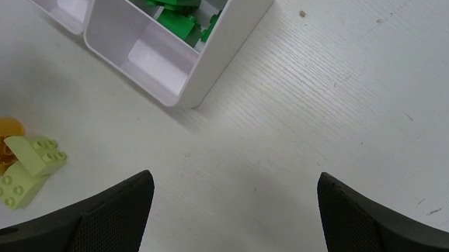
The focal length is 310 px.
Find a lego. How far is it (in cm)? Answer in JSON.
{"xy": [37, 152], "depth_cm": 29.9}
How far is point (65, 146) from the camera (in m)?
0.33
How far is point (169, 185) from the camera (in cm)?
32.0
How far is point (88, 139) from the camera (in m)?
0.32
